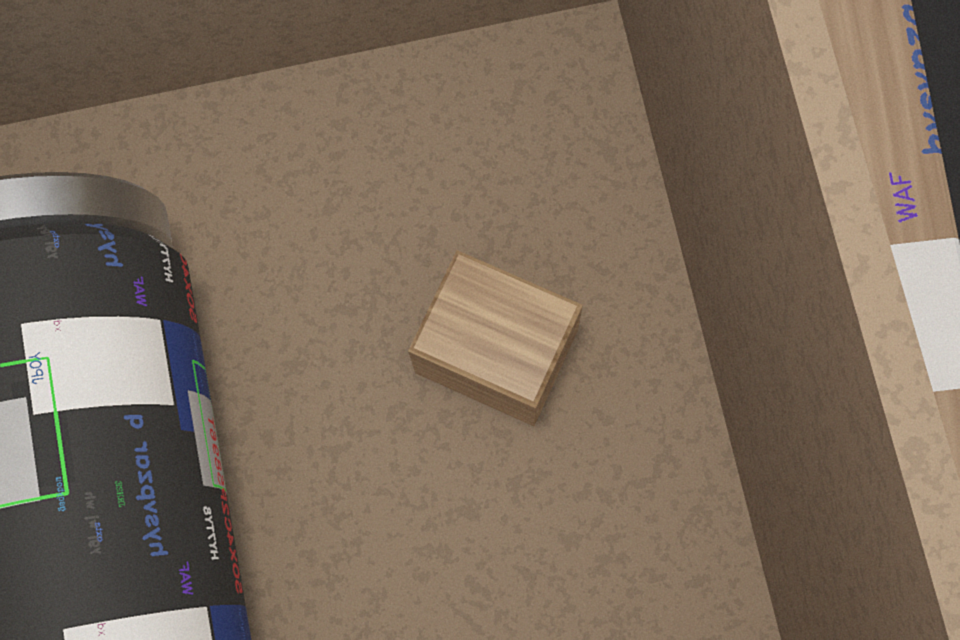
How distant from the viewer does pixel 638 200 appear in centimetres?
46.4

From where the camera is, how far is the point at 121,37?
1.425ft

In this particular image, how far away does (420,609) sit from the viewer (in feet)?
1.426

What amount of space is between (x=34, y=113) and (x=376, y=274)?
0.125 metres

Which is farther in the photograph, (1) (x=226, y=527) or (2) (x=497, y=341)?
(2) (x=497, y=341)

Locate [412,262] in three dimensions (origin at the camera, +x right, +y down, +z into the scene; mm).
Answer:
(-22, -18, 461)

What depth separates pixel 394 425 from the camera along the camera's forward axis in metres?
0.448

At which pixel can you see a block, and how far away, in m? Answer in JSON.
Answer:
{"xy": [495, 337], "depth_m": 0.419}

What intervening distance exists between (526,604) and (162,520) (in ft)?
0.395

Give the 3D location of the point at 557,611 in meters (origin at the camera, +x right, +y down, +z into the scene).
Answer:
(0.023, 0.087, 0.433)

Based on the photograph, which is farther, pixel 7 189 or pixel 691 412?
pixel 691 412

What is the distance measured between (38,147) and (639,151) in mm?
196

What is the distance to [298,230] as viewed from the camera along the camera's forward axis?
18.27 inches

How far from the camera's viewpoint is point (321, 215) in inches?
18.31

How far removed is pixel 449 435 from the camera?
44.7 centimetres

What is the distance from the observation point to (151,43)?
44.2 centimetres
